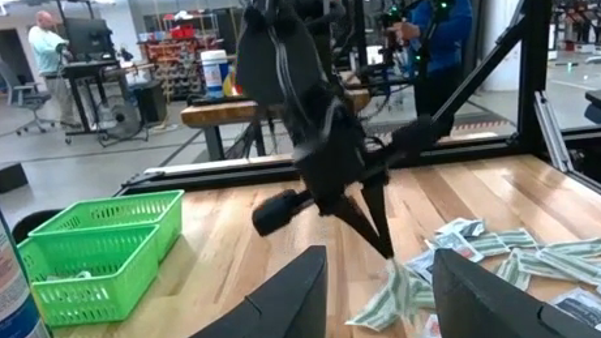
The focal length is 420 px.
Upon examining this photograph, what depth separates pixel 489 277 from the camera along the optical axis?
0.081m

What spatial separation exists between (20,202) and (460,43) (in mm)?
3411

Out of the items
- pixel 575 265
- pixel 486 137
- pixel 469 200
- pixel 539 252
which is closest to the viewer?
pixel 575 265

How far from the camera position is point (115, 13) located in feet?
15.918

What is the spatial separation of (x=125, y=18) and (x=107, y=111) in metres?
1.072

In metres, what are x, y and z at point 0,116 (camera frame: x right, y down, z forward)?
(-3.589, -0.611, 5.573)

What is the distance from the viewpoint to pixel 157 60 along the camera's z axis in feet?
16.163

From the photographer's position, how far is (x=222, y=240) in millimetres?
574

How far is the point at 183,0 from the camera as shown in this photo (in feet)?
15.536

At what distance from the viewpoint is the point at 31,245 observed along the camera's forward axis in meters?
0.508

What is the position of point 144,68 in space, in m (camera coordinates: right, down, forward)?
(-1.699, -1.093, 4.961)

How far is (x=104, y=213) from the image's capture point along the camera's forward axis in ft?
2.025

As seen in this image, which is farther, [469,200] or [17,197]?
[17,197]

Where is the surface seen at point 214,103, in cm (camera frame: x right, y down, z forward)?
(-37.5, -28.7, 196.9)

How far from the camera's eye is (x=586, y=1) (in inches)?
159.13

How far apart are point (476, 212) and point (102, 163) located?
4.270 meters

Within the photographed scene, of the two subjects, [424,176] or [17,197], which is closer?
[424,176]

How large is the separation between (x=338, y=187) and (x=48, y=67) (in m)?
5.415

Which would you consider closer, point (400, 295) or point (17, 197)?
point (400, 295)

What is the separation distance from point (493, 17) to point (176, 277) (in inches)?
125.76

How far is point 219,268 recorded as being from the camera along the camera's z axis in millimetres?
503

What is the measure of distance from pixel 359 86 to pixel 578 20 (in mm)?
3553

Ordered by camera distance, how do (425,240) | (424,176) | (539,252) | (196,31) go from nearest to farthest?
(539,252) < (425,240) < (424,176) < (196,31)
